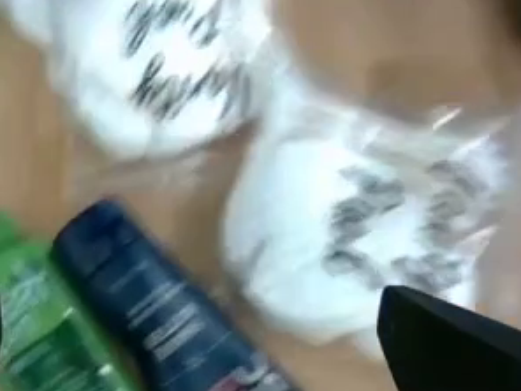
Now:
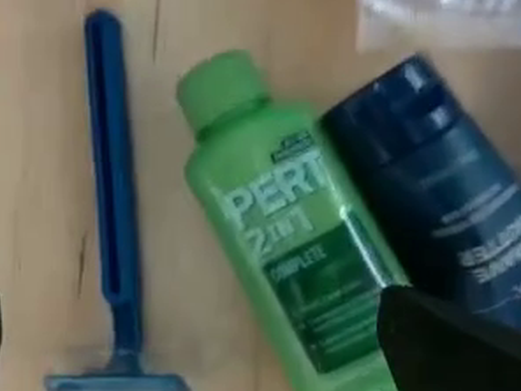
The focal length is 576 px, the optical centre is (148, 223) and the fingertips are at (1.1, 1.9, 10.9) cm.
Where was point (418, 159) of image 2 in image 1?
[110, 269]
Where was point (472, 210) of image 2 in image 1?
[150, 302]
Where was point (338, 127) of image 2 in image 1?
[60, 254]
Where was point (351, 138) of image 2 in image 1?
[67, 260]
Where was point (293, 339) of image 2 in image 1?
out of view
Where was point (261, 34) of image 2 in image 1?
[27, 194]
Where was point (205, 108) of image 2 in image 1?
out of view
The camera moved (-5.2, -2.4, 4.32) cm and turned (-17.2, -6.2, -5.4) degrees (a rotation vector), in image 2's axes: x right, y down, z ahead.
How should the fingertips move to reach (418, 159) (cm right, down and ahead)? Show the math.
In image 1: (110, 269)
Lens distortion: small
Corrected for the turn = (110, 269) rotated by (17.2, 6.2, 5.4) degrees = (177, 93)
Parallax in x = 177 - 418 = -241 px
Pixels from centre = 177 - 148 = 29 px
Depth = (focal length * move right - pixels from centre * move ahead) / parallax = (576 * (-5.2) - 29 * 4.32) / (-241) = (-2995.2 - 125.28) / (-241) = -3120.48 / (-241) = 12.9 cm
Right of the camera = (x - centre x) * depth / focal length = (418 - 148) * 12.9 / 576 = 6.0 cm
Down from the camera = (y - centre y) * depth / focal length = (159 - 223) * 12.9 / 576 = -1.4 cm
From the fingertips = (right, down, depth) - fingertips = (6.0, -1.4, 12.9) - (1.1, 1.9, 10.9) = (4.9, -3.3, 2.0) cm
Between the fingers? no
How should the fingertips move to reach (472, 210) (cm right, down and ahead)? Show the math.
In image 1: (150, 302)
Lens distortion: small
Corrected for the turn = (150, 302) rotated by (17.2, 6.2, 5.4) degrees = (214, 131)
Parallax in x = 214 - 472 = -258 px
Pixels from centre = 214 - 148 = 66 px
Depth = (focal length * move right - pixels from centre * move ahead) / parallax = (576 * (-5.2) - 66 * 4.32) / (-258) = (-2995.2 - 285.12) / (-258) = -3280.32 / (-258) = 12.7 cm
Right of the camera = (x - centre x) * depth / focal length = (472 - 148) * 12.7 / 576 = 7.1 cm
Down from the camera = (y - centre y) * depth / focal length = (210 - 223) * 12.7 / 576 = -0.3 cm
From the fingertips = (right, down, depth) - fingertips = (7.1, -0.3, 12.7) - (1.1, 1.9, 10.9) = (6.0, -2.2, 1.8) cm
Between the fingers? no
